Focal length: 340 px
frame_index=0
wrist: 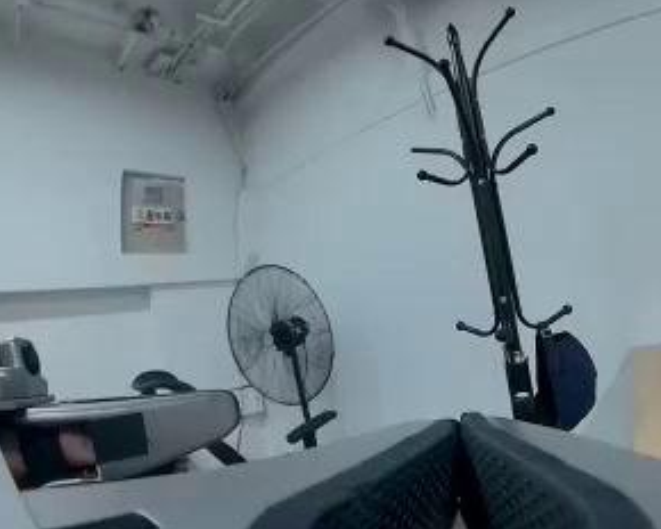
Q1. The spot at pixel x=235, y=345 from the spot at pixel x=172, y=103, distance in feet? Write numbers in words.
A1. Seven feet.

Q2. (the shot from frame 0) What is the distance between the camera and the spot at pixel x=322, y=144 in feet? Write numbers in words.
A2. Eight feet.

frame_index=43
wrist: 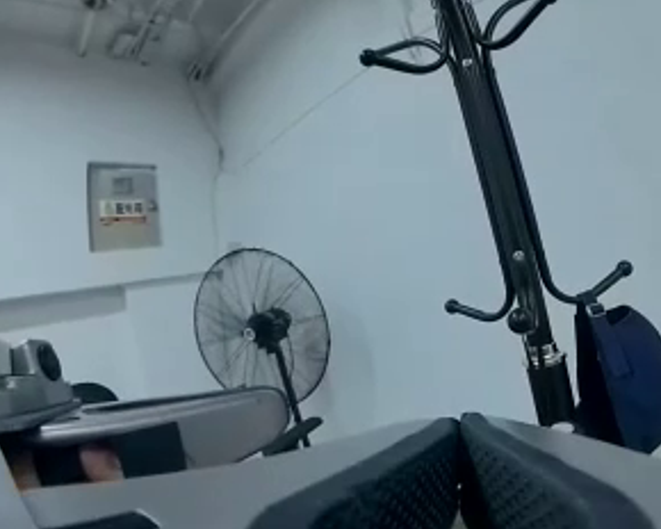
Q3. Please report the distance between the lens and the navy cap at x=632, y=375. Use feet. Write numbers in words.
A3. One foot.

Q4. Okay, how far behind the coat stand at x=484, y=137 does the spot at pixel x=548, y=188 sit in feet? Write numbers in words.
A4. Two feet.

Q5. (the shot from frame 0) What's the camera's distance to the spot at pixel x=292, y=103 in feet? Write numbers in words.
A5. Eight feet.

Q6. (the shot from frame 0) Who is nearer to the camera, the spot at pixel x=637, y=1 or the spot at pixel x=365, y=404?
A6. The spot at pixel x=637, y=1.

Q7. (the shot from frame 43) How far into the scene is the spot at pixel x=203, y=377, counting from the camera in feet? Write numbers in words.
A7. Eight feet.

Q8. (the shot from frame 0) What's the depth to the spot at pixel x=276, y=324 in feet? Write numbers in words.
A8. Seven feet.

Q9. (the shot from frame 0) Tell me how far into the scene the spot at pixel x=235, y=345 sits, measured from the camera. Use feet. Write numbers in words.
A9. Seven feet.

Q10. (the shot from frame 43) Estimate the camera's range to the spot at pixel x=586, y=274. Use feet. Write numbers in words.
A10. Three feet.

